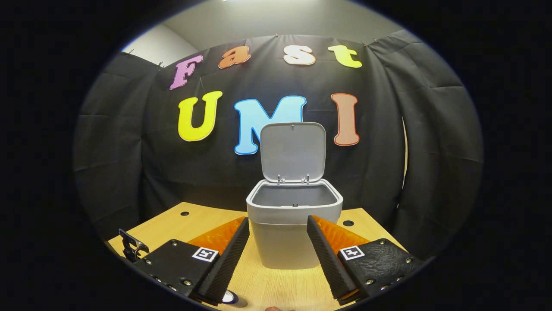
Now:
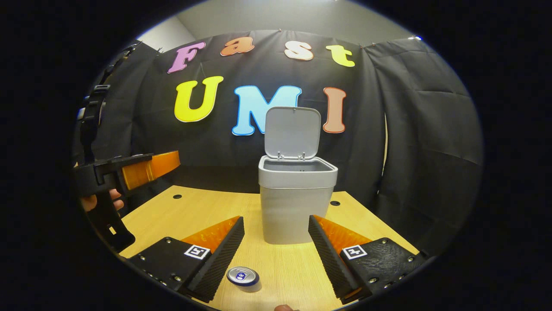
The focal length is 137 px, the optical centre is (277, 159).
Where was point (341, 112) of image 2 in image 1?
[353, 120]
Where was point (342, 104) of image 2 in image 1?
[353, 111]
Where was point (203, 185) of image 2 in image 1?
[211, 203]
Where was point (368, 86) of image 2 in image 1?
[380, 87]
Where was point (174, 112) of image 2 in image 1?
[178, 131]
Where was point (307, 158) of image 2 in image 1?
[312, 181]
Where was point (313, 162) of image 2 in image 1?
[319, 185]
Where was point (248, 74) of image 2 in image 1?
[248, 86]
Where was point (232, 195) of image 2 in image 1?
[238, 214]
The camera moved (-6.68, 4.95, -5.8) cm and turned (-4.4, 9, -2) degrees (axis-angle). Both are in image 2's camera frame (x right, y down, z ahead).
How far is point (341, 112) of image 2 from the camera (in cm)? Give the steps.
Match in image 1: (353, 120)
Lens distortion: too large to triangulate
Depth by eye ≈ 66.6 cm
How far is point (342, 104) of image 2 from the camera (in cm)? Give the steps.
Match in image 1: (353, 111)
Lens distortion: too large to triangulate
Depth by eye ≈ 65.0 cm
